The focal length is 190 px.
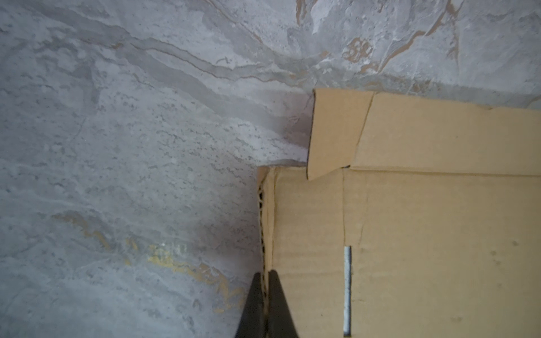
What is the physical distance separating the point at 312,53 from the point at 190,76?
84 mm

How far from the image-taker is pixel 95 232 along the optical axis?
0.11 metres

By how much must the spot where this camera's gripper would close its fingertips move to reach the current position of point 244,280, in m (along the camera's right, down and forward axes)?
(-0.012, 0.012, 0.026)

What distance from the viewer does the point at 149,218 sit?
0.11 m

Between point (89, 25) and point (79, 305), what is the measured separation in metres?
0.15

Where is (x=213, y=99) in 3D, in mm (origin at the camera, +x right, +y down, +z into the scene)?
(-33, -44, 120)

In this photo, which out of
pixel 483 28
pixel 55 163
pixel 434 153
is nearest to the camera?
pixel 55 163

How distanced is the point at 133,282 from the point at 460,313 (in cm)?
23.4

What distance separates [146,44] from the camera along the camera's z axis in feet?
0.38

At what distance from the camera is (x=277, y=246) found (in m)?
0.12

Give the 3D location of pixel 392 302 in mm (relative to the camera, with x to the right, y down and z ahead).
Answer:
(92, 86, 135)

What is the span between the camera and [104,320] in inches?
4.19

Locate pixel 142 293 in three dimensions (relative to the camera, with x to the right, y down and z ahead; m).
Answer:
(-0.071, 0.065, 0.110)

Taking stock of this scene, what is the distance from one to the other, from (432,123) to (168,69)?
0.18 m

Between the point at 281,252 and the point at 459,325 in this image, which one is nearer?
the point at 281,252

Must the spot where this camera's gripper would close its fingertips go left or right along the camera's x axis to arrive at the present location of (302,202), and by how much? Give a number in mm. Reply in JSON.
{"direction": "right", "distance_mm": 25}

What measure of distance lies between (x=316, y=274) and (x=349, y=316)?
0.121 ft

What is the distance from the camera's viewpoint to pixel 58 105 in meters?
0.11

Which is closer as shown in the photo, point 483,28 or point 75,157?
point 75,157

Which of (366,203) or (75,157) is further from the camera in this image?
(366,203)

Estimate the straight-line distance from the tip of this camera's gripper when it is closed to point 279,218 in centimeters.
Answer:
3.9

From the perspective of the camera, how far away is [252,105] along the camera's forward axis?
12.4 cm

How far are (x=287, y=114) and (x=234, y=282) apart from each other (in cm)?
10.8

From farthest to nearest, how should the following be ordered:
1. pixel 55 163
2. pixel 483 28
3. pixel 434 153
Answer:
1. pixel 483 28
2. pixel 434 153
3. pixel 55 163

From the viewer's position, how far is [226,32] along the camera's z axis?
0.12m

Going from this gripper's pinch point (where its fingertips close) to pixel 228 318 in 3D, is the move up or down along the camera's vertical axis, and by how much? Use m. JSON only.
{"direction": "down", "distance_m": 0.033}

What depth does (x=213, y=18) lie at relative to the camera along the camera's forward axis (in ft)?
0.40
